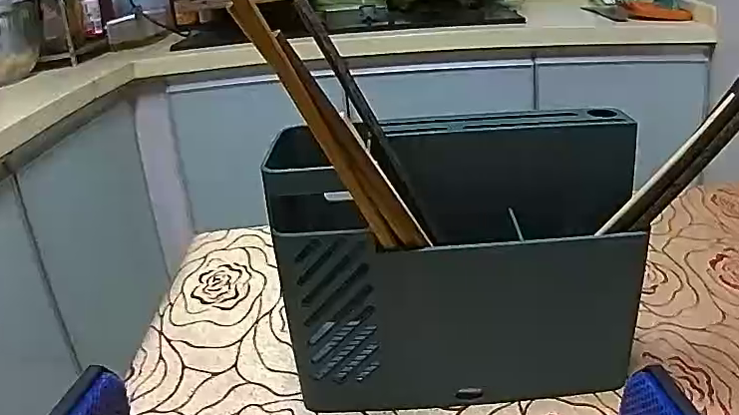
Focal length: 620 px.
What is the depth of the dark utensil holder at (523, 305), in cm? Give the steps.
Real size ~ 20.5 cm
Opposite edges: (279, 272), (647, 248)
Apparent size = sqrt((647 - 279)**2 + (272 - 248)**2) = 369 px
Distance from the camera = focal length * real size / apparent size = 620 * 20.5 / 369 = 34.4 cm
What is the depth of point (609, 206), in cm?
35.5
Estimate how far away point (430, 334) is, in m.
0.346
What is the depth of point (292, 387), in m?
0.400
